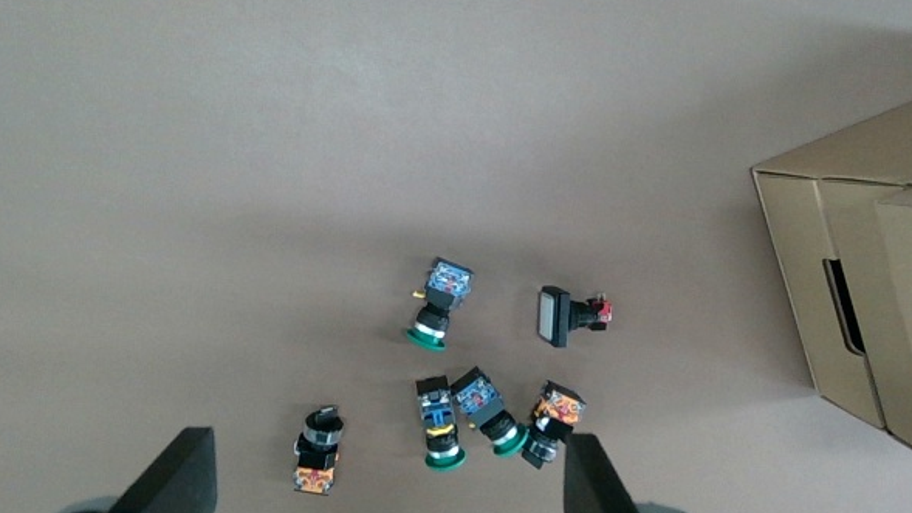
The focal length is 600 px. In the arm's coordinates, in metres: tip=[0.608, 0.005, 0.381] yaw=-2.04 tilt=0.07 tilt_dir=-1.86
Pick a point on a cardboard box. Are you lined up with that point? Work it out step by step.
Cardboard box: pixel (843, 200)
Going straight down, the gripper lands at: (391, 249)
Gap right in the image ≈ 0.340 m
Gap up in the image ≈ 0.044 m
Image right, in the arm's axes = (cos(yaw), sin(yaw)) = (cos(-2.04), sin(-2.04)) = (-0.452, -0.892)
Image up, in the arm's axes = (-sin(yaw), cos(yaw)) = (0.892, -0.452)
Move = gap right × image right + gap up × image up = 0.340 × (-0.452, -0.892) + 0.044 × (0.892, -0.452) = (-0.114, -0.323) m
New position = tip + move = (0.608, 0.005) + (-0.114, -0.323) = (0.494, -0.318) m
Length of the move = √((-0.114)² + (-0.323)²) = 0.343 m
Lined up (within 0.02 m)? 0.343 ≥ 0.02, so no
